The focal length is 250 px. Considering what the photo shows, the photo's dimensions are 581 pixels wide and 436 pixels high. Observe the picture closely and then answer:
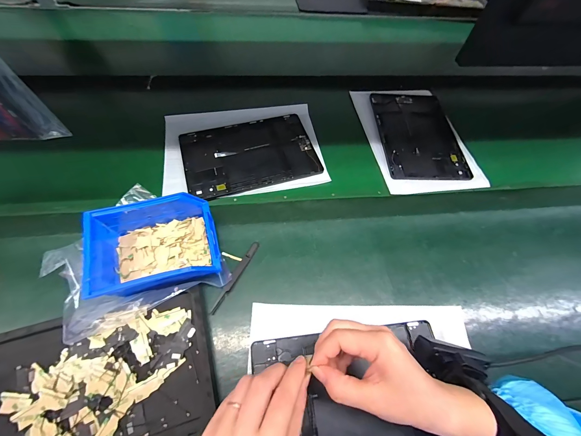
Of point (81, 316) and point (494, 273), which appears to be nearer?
point (81, 316)

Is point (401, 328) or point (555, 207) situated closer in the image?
point (401, 328)

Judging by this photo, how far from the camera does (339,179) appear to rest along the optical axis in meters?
0.47

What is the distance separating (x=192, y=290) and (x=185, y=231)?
87 millimetres

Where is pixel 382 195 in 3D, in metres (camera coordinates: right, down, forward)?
(0.165, -0.041, 0.457)

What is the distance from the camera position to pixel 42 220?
1.320 feet

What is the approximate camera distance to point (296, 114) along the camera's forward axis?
536mm

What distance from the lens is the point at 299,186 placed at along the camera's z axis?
0.46 meters

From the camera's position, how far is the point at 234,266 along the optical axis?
0.36 meters

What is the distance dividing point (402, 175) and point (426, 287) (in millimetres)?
212

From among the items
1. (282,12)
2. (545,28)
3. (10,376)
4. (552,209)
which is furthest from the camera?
(282,12)

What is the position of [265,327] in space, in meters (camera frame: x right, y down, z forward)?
(-0.033, 0.142, 0.329)

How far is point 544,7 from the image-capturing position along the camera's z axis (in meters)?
0.48

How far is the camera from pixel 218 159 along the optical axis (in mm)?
471

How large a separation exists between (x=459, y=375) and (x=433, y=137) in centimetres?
45.8

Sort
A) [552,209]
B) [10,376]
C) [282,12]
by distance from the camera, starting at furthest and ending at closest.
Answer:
1. [282,12]
2. [552,209]
3. [10,376]

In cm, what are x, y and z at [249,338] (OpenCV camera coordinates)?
(-5.3, 15.5, 32.5)

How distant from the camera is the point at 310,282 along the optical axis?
36.3 centimetres

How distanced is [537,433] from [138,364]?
0.39 metres

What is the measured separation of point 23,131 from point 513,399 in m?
0.54

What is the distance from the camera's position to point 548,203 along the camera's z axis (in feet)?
1.48

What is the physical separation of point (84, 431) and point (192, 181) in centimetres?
34.2
